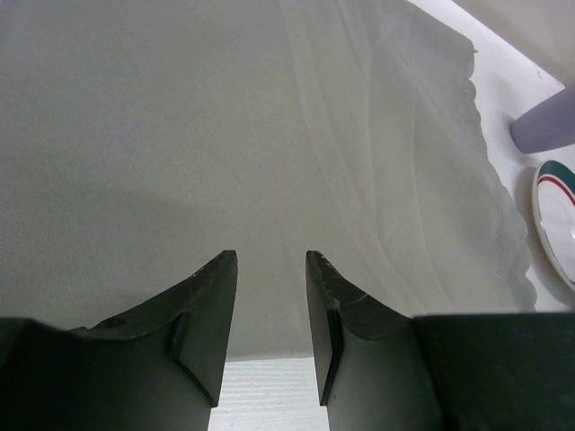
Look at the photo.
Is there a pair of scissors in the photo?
No

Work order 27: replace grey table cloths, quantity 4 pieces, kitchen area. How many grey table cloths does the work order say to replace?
4 pieces

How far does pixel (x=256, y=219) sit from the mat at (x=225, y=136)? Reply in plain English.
It comes to 2.4 inches.

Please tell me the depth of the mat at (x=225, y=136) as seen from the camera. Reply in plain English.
9.4 inches or so.

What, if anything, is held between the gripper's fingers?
Nothing is held between the gripper's fingers.

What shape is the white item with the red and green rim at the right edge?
Round

